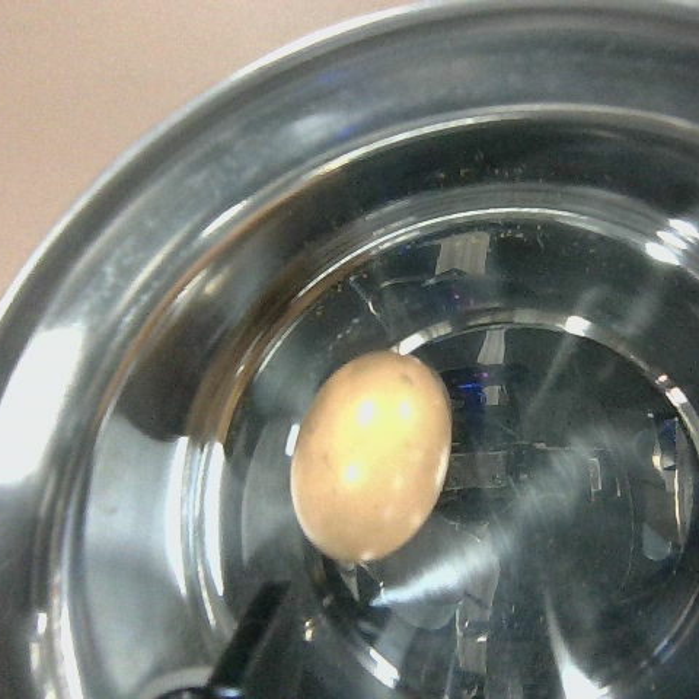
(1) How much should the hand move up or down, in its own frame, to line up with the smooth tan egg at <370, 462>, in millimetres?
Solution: Up by 27 mm.
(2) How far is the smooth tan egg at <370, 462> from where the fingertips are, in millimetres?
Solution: Approximately 46 mm.
